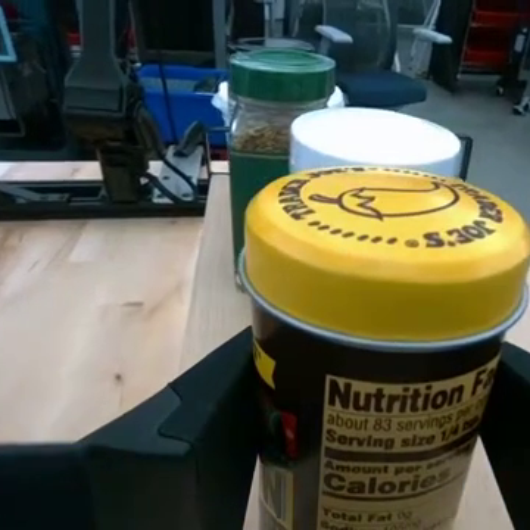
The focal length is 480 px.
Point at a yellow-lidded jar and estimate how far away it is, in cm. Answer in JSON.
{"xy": [384, 265], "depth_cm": 6.5}
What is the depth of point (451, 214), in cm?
7.7
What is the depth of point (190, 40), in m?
3.000
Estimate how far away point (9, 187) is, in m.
0.567
